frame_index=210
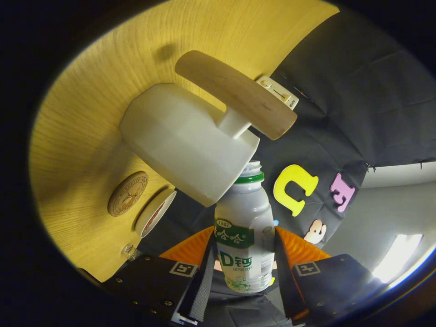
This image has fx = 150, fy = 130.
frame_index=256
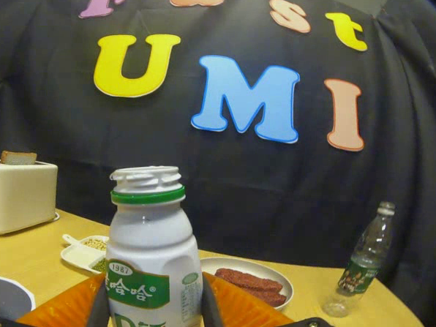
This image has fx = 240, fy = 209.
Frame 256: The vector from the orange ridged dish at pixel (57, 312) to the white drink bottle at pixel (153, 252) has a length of 0.057 metres.
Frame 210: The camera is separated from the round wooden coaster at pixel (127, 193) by 0.158 metres.
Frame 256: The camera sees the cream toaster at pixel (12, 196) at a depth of 0.352 metres.
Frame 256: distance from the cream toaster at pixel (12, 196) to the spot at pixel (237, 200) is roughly 0.580 metres
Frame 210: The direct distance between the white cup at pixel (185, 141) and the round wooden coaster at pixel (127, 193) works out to 0.135 metres.
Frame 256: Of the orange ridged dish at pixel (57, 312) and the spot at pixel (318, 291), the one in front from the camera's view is the orange ridged dish at pixel (57, 312).
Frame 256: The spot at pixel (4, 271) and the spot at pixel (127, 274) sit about 0.322 metres from each other.
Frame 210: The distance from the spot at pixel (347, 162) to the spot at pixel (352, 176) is 0.150 metres.
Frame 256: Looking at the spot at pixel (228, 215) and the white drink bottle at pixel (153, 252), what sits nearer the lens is the white drink bottle at pixel (153, 252).
